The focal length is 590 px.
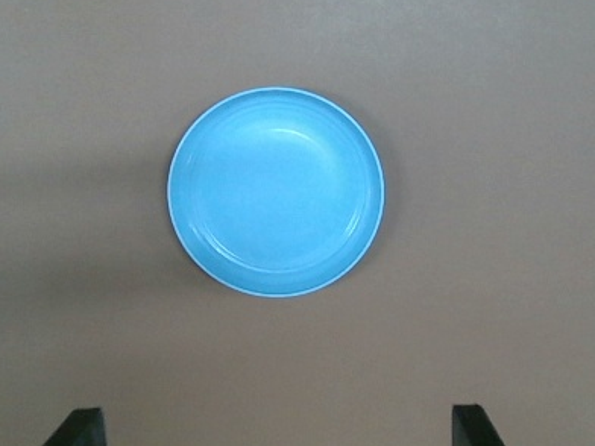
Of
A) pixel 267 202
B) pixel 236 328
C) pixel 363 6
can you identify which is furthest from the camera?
pixel 236 328

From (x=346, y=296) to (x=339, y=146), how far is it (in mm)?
151

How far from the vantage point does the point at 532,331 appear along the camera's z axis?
59.9cm

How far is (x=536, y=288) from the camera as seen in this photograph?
23.10 inches

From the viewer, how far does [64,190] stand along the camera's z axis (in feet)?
1.833

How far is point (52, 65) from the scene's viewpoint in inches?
20.83

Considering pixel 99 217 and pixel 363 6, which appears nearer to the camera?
pixel 363 6

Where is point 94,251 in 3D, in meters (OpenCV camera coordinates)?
(-0.195, 0.027, 0.575)

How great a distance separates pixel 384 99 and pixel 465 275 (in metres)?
0.193

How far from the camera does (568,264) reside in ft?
1.905

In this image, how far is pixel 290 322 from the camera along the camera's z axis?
0.595m

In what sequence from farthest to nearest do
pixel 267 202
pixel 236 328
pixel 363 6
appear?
pixel 236 328 → pixel 267 202 → pixel 363 6

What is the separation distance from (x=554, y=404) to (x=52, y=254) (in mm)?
538

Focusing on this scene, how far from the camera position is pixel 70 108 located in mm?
539

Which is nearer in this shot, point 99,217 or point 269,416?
point 99,217

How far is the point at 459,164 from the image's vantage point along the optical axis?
0.554m

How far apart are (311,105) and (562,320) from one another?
13.36 inches

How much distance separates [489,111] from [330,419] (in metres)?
0.354

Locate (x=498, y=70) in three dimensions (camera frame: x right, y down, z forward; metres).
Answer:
(0.186, -0.141, 0.531)

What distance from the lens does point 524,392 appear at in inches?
24.30

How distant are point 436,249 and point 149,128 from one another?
29.7 cm

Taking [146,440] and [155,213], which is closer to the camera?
[155,213]

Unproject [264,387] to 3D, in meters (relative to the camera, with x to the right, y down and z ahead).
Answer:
(-0.033, 0.169, 0.614)
